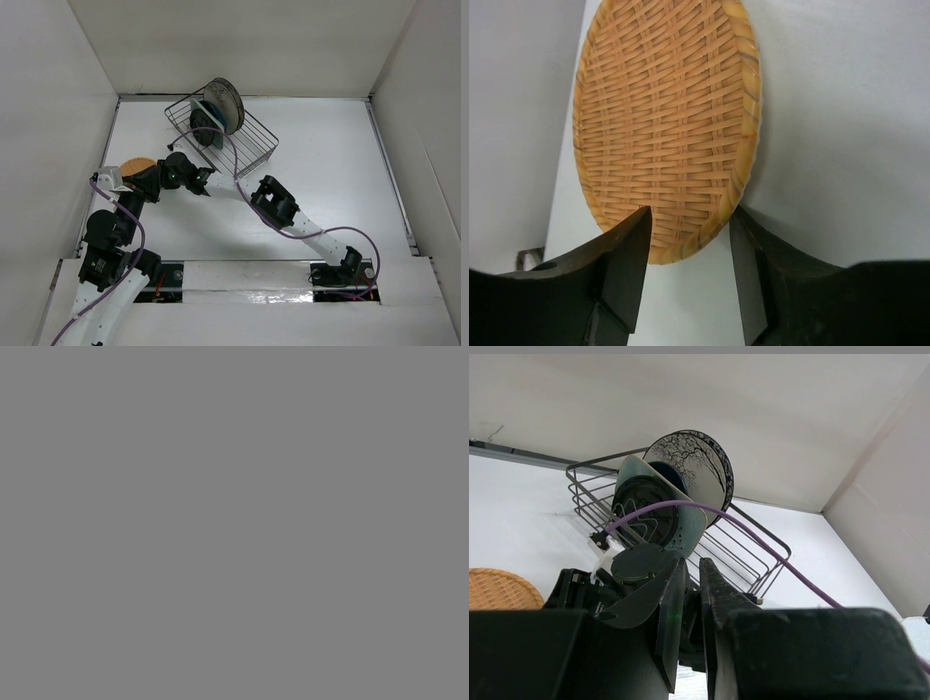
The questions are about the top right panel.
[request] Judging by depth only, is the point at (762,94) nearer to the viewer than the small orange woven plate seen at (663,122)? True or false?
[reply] true
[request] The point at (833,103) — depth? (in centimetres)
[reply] It's roughly 10.0 cm from the lens.
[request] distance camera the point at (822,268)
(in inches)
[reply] Roughly 2.7 in from the viewpoint.
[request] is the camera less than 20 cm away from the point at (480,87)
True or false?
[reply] false
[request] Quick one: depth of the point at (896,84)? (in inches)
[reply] I'd estimate 3.4 in.
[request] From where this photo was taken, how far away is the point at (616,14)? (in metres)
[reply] About 0.190 m from the camera.
